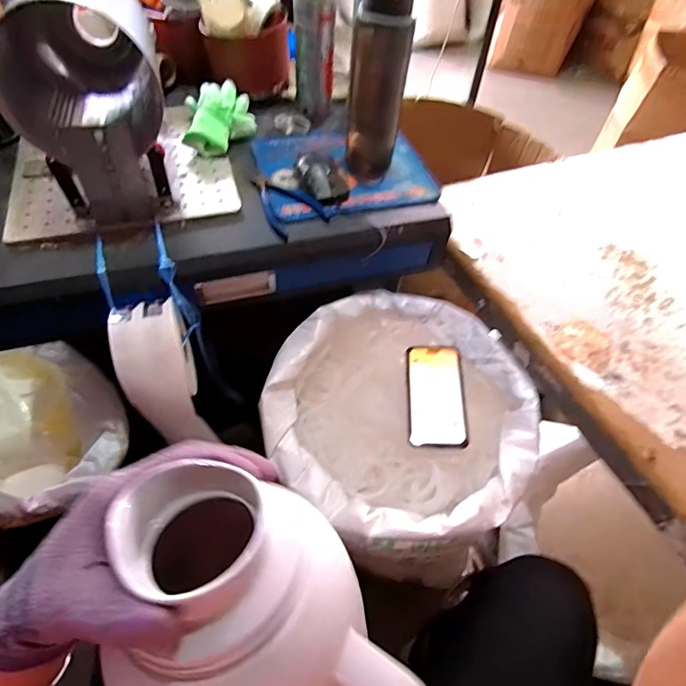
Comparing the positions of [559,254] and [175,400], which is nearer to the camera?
[175,400]

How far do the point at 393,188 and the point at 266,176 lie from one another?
0.628 ft

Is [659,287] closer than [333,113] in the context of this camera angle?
Yes

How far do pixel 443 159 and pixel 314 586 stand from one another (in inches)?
61.92

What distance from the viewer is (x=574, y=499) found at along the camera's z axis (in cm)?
79.1

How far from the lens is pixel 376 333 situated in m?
0.718

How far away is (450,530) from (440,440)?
125 mm

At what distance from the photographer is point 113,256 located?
54.2 cm

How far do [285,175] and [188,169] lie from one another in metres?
0.141

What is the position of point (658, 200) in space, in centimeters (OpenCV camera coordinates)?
(60.3, -27.2, 84.9)

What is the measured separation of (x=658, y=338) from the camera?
24.64 inches

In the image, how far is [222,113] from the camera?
2.189 feet

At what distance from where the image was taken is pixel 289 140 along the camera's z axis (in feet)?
2.388

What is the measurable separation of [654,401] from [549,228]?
35.8 cm

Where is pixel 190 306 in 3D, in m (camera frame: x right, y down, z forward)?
(-0.201, -0.048, 0.569)

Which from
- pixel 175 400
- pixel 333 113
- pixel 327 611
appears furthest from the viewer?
pixel 333 113

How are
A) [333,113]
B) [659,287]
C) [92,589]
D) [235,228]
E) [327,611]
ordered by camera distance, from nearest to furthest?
1. [92,589]
2. [327,611]
3. [235,228]
4. [659,287]
5. [333,113]

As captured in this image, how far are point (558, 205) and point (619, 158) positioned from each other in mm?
216

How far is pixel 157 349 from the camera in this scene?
0.492 meters

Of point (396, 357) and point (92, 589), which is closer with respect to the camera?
point (92, 589)

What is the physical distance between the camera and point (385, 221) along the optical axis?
624mm

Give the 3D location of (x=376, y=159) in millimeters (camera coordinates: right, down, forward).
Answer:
(50, -278, 668)

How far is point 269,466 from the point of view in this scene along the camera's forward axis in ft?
0.885
